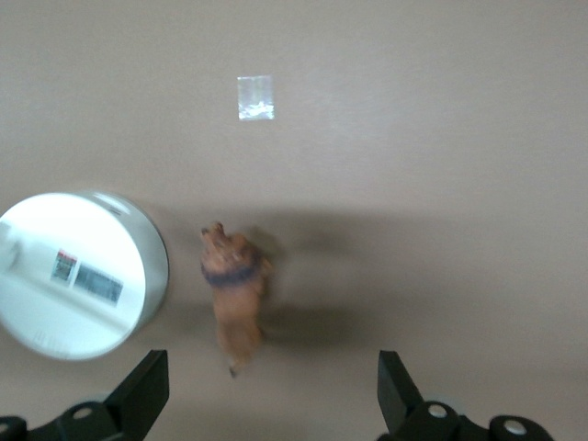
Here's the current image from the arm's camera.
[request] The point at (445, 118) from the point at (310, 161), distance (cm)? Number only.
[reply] 9.7
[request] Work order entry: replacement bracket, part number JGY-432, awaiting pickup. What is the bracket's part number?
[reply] The bracket's part number is JGY-432.
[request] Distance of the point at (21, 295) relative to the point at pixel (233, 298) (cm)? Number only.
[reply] 15.6
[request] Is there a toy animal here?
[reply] Yes, a brown one.
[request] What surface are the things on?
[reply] They are on a plain, smooth beige-grey surface.
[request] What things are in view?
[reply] A brown toy animal, a round white object with a label, a small clear shiny square, and two black gripper fingers are in view.
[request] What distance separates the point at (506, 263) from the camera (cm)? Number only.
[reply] 25.8
